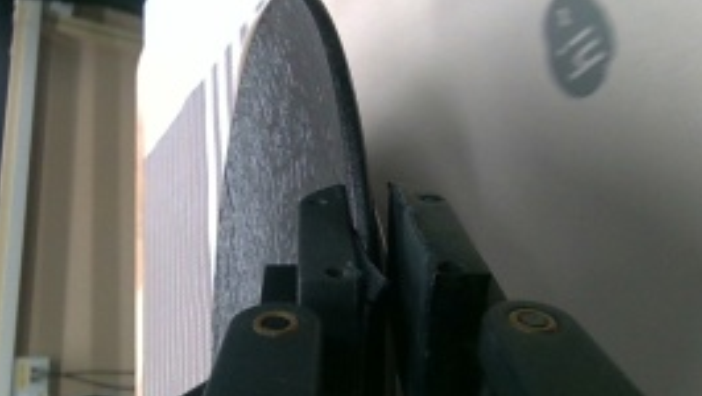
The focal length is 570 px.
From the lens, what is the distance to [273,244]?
0.191m

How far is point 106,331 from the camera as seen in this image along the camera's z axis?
1488mm

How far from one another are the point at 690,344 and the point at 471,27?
11.4 cm

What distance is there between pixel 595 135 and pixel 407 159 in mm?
73

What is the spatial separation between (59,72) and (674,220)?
181.4cm

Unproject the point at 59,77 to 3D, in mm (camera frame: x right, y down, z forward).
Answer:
(-859, -353, 1640)

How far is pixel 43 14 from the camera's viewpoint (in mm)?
1673

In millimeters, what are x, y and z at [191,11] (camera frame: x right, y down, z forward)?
(-124, -143, 442)

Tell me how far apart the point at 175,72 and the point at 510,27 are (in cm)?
34.6

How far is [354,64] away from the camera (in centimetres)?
24.7

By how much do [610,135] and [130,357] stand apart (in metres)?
1.565

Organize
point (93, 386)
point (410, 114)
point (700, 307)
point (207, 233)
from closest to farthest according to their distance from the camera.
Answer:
point (700, 307), point (410, 114), point (207, 233), point (93, 386)

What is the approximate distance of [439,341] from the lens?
85 millimetres

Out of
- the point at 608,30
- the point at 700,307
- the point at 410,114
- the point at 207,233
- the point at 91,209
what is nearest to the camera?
the point at 700,307

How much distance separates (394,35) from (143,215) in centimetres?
35.5

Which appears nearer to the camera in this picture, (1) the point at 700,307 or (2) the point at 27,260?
(1) the point at 700,307

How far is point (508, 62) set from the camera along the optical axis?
0.587 feet

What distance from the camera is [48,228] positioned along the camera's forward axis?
1.510 m

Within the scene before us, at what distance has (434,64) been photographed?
0.206 meters

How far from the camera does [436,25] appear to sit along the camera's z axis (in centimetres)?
20.7

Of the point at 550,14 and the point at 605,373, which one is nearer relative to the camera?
the point at 605,373

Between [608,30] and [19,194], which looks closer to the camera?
[608,30]

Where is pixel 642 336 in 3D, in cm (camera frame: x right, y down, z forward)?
(6.8, 3.3, 13.7)
